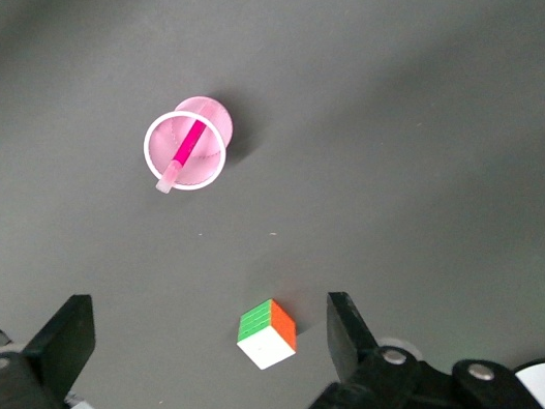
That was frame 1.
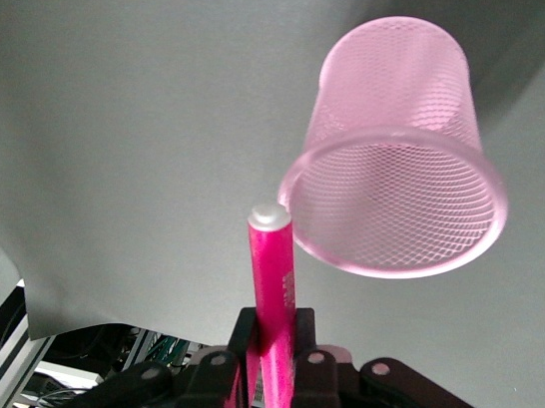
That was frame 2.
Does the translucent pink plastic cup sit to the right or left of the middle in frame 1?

left

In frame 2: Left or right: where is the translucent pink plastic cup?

right

